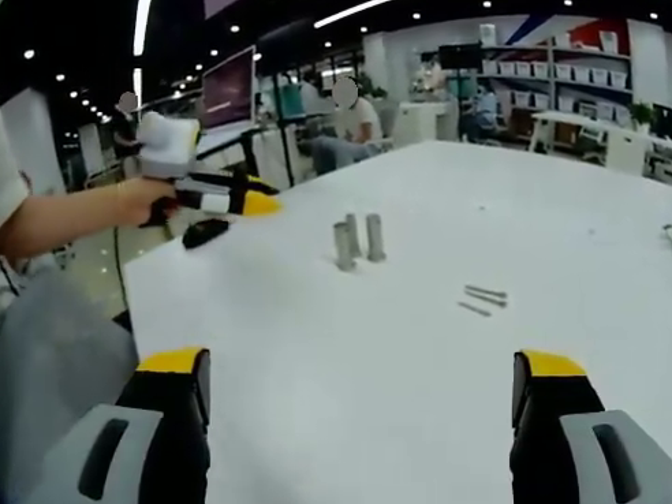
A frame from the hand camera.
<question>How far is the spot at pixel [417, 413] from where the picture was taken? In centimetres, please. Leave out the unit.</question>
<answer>20.1</answer>
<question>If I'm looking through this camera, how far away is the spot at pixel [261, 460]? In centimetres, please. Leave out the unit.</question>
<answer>17.9</answer>
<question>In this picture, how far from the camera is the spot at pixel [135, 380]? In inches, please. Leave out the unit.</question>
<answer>3.0</answer>
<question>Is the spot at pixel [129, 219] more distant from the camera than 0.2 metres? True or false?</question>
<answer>True</answer>
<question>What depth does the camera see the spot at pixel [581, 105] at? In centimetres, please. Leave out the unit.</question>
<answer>282.4</answer>
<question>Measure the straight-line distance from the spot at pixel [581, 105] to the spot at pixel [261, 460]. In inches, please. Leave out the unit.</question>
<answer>205.3</answer>
